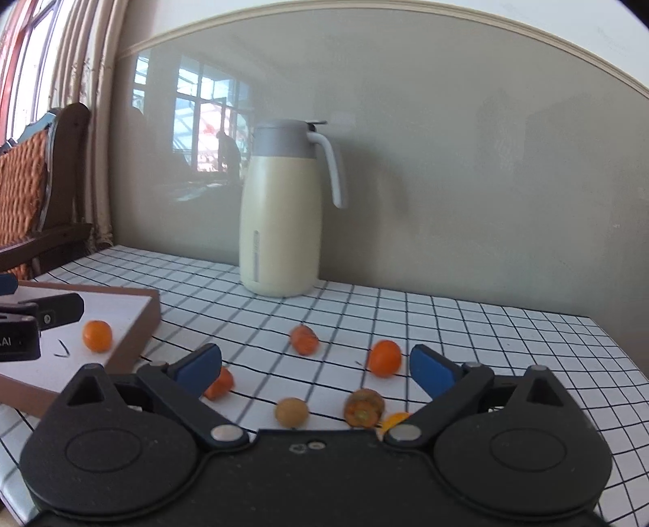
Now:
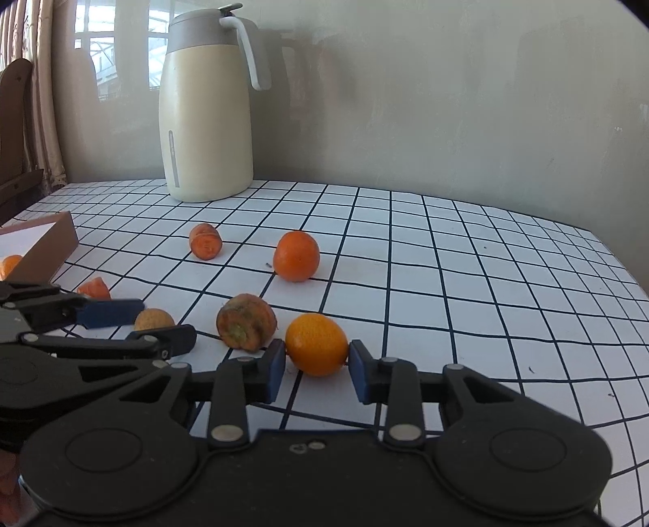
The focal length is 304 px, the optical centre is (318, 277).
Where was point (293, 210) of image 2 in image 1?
[360, 314]
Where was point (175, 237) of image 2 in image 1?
[267, 331]
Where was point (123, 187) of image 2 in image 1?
[185, 264]
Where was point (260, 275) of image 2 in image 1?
[354, 371]
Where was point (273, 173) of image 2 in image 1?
[331, 273]
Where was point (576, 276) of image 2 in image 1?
[576, 360]
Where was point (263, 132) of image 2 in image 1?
[324, 236]
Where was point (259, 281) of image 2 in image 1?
[356, 376]
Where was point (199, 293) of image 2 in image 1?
[310, 384]
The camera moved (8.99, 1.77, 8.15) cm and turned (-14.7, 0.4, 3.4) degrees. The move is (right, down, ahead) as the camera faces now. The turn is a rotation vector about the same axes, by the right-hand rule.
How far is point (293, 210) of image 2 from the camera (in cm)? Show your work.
Same point in image 1: (360, 314)
Lens distortion: small
Corrected for the turn = (360, 314) rotated by (14.7, -0.4, -3.4) degrees = (358, 233)
Parallax in x = 358 - 293 = 65 px
Pixels from centre = 358 - 318 = 40 px
Depth = (focal length · move right - pixels from centre · move ahead) / parallax = (304 · 8.99 - 40 · 8.15) / 65 = (2732.96 - 326) / 65 = 2406.96 / 65 = 37.0 cm
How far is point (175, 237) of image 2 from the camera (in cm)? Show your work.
Same point in image 1: (267, 331)
Lens distortion: too large to triangulate
Depth ≈ 30.9 cm
